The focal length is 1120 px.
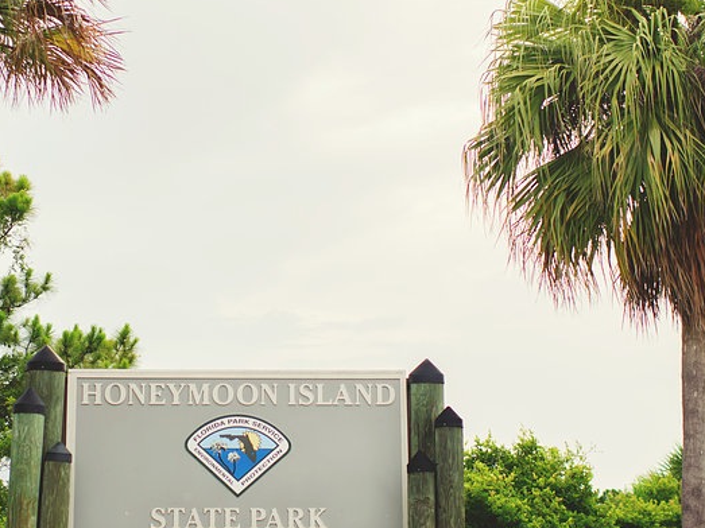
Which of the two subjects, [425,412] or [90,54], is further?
[90,54]

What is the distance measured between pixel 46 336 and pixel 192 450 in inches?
437

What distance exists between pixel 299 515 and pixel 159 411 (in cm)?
121

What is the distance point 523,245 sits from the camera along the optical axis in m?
10.7

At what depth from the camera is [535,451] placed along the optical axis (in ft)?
39.4

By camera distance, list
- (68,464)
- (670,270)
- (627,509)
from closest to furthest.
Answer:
1. (68,464)
2. (670,270)
3. (627,509)

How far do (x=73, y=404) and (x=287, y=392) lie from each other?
4.94 feet

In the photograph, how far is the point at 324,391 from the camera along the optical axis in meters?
7.96

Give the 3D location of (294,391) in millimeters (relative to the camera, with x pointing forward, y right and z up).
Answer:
(7933, -412, -898)

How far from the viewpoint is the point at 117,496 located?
768 cm

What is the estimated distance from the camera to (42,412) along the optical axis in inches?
295

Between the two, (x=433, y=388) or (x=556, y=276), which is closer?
(x=433, y=388)

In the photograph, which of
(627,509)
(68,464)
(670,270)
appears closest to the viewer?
(68,464)

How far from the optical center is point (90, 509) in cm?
764

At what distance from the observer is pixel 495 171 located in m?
10.8

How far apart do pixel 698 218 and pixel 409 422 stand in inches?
141

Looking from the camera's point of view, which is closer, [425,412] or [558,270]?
[425,412]

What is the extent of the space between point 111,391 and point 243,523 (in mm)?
1301

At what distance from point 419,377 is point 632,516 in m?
5.73

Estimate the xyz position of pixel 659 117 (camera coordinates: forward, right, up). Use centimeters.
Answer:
(995, 261, 125)

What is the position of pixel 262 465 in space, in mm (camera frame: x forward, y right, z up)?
(7808, -630, -1402)

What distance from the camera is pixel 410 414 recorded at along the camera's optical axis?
26.1 ft

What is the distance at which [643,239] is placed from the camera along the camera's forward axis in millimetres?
10083
